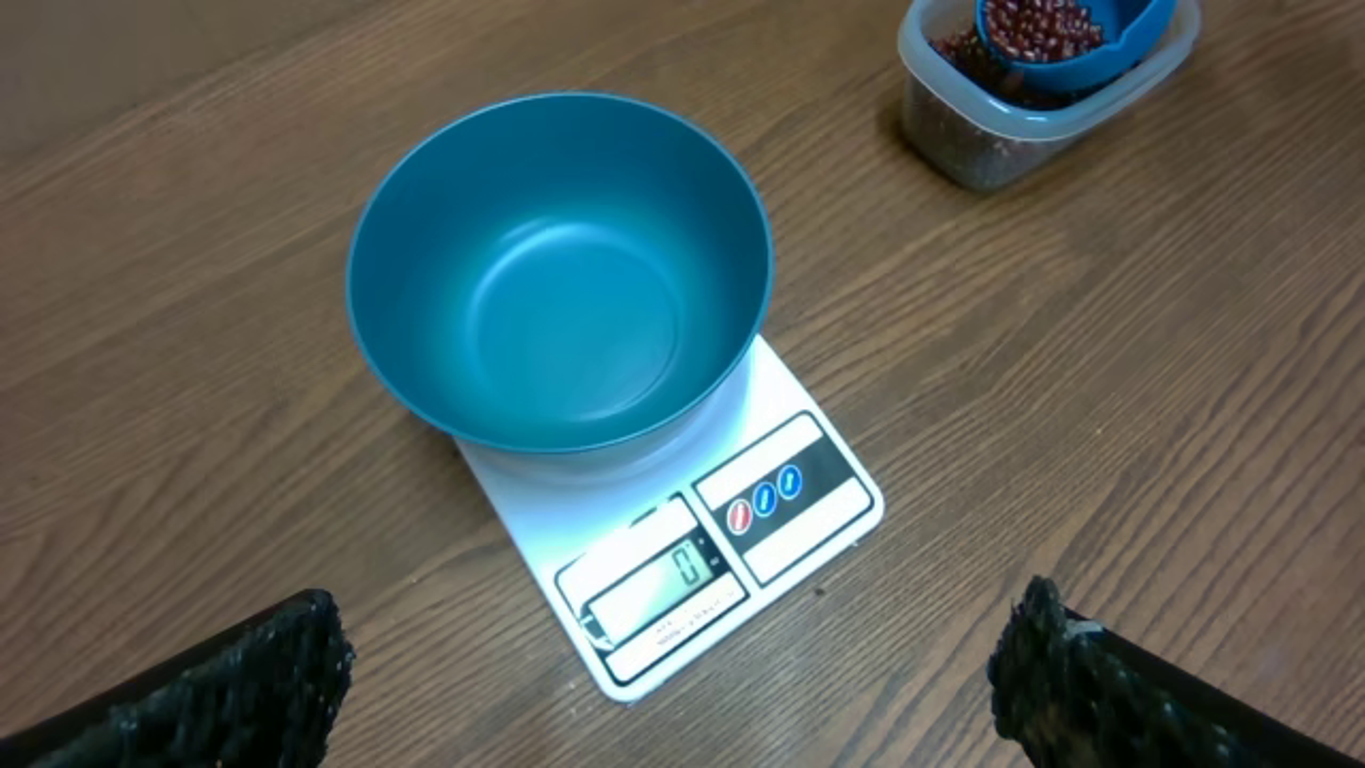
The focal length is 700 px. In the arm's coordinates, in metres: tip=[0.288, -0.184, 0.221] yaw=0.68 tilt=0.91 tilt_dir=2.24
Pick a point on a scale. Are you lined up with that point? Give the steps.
Scale: at (670, 525)
Where the gripper would land if it went straight down: (674, 695)
Offset right in the image ≈ -0.002 m
Offset up in the image ≈ 0.070 m
Image right, in the arm's axes = (cos(yaw), sin(yaw)) = (cos(0.68), sin(0.68)) = (0.778, 0.629)
Image up, in the arm's axes = (-sin(yaw), cos(yaw)) = (-0.629, 0.778)
Move = offset right × image right + offset up × image up = -0.002 × (0.778, 0.629) + 0.070 × (-0.629, 0.778) = (-0.046, 0.053) m
Goal = tip + move = (0.288, -0.184) + (-0.046, 0.053) = (0.242, -0.131) m
Length of the move = √((-0.046)² + 0.053²) = 0.070 m
Lined up (within 0.02 m)? 0.070 ≥ 0.02, so no
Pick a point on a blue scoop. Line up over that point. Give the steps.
Blue scoop: at (1063, 73)
Where the gripper would land if it went straight down: (674, 695)
Offset right in the image ≈ 0.198 m
Offset up in the image ≈ 0.290 m
Image right, in the arm's axes = (cos(yaw), sin(yaw)) = (cos(0.68), sin(0.68)) = (0.778, 0.629)
Image up, in the arm's axes = (-sin(yaw), cos(yaw)) = (-0.629, 0.778)
Move = offset right × image right + offset up × image up = 0.198 × (0.778, 0.629) + 0.290 × (-0.629, 0.778) = (-0.028, 0.350) m
Goal = tip + move = (0.288, -0.184) + (-0.028, 0.350) = (0.260, 0.166) m
Length of the move = √((-0.028)² + 0.350²) = 0.351 m
Lined up to begin with (within 0.02 m)? 0.351 ≥ 0.02, so no
